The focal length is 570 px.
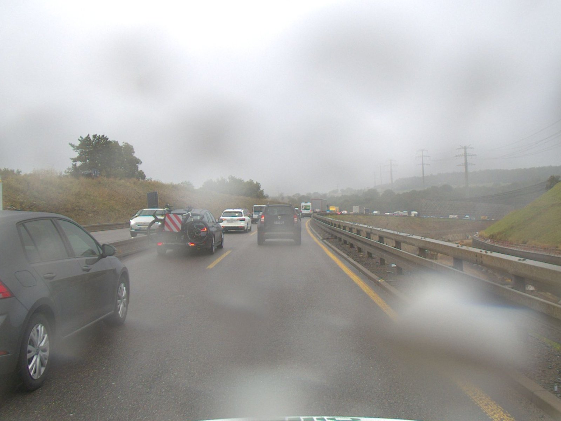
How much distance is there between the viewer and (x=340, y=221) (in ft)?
76.2

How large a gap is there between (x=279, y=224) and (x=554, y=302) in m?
18.0

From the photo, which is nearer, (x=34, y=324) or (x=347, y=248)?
(x=34, y=324)

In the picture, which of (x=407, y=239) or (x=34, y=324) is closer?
(x=34, y=324)

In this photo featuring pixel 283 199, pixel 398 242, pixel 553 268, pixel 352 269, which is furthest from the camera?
pixel 283 199

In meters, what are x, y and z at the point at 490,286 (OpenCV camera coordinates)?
(2.24, 0.78, 6.04)

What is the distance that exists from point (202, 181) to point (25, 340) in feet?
40.7

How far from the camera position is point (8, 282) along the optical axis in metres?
4.20

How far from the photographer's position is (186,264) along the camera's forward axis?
16660mm

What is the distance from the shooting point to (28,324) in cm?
436

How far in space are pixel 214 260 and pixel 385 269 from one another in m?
5.65

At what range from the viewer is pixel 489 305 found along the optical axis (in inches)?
240

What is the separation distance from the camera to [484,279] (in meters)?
6.35

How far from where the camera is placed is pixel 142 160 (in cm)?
1638

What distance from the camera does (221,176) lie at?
17.0m

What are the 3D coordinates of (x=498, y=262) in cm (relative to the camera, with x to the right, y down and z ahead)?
(251, 58, 649)

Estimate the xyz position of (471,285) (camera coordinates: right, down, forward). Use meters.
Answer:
(2.34, 0.87, 6.90)

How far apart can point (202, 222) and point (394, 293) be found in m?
8.27

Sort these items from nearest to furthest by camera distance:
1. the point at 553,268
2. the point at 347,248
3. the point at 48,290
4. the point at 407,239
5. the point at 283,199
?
the point at 553,268 < the point at 48,290 < the point at 407,239 < the point at 347,248 < the point at 283,199

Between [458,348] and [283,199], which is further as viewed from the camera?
[283,199]

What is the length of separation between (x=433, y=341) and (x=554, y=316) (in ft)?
8.61

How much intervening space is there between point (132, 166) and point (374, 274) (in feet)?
26.5

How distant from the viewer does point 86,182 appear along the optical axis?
69.2 meters
